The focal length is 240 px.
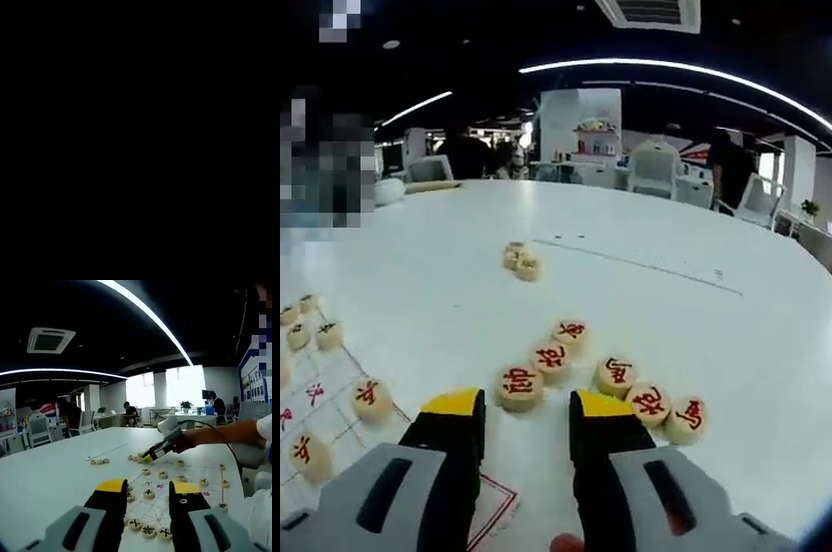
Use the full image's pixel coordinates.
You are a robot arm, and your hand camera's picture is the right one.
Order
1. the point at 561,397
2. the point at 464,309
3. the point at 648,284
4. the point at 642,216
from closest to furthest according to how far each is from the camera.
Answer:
the point at 561,397
the point at 464,309
the point at 648,284
the point at 642,216

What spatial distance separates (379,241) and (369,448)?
37.1cm

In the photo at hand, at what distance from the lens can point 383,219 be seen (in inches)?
18.56

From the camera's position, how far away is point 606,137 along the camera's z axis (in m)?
3.267

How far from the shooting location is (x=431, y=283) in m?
0.225

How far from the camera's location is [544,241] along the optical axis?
336 mm

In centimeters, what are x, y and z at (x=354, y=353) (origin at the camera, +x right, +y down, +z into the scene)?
(-14.9, 6.0, 12.9)

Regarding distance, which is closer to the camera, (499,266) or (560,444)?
(560,444)

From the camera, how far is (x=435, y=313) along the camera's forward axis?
7.22 inches

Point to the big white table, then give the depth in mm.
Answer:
(706,322), 188 mm

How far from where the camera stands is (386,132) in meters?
3.628

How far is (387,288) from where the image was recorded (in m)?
0.211

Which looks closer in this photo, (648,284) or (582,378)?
(582,378)

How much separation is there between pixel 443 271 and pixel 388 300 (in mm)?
72

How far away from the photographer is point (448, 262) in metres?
0.268

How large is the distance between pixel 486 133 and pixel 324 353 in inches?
205.56

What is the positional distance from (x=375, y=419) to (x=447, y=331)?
3.46 inches

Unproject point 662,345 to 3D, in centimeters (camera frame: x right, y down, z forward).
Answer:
(8.1, 5.1, 16.4)
